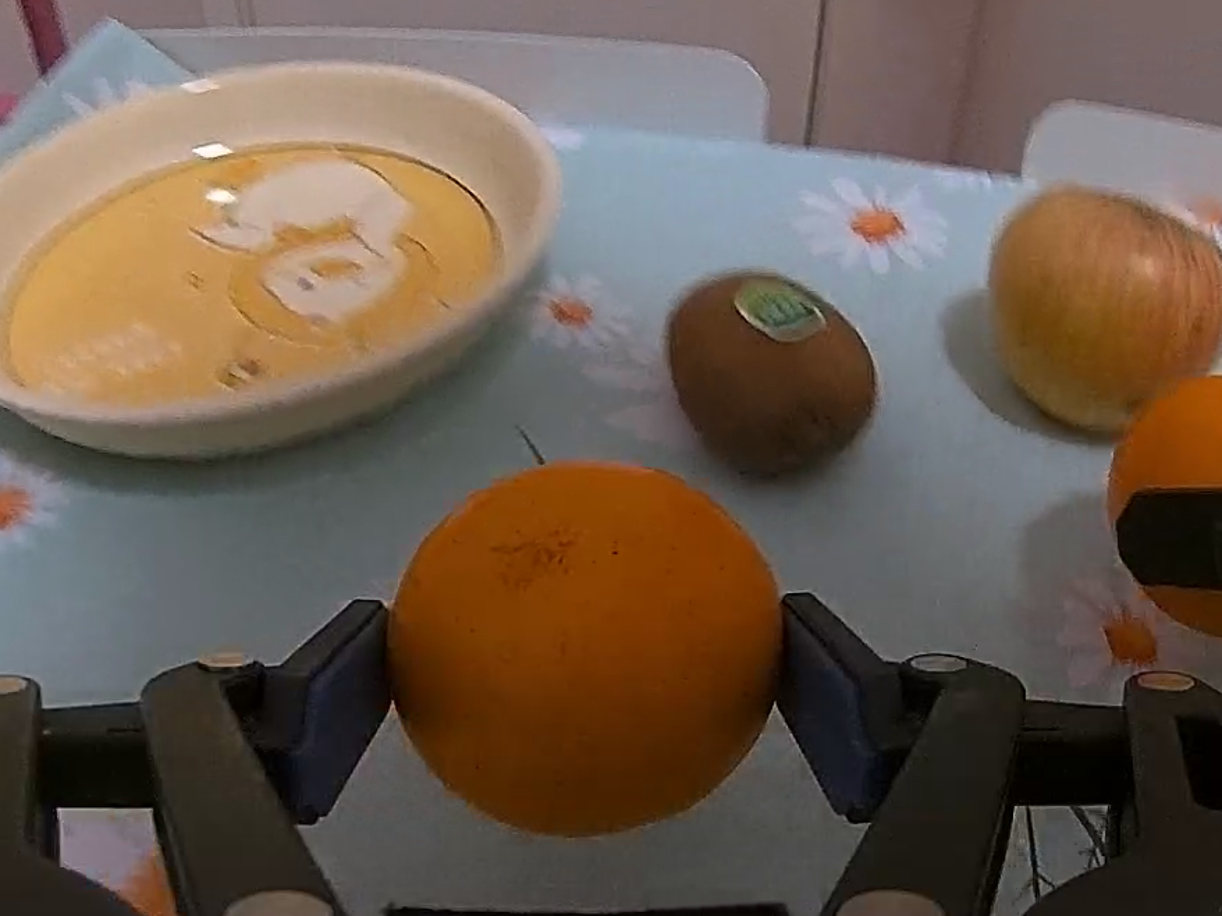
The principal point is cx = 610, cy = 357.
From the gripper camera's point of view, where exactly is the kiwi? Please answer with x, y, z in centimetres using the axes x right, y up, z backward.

(4.5, 0.3, -24.7)

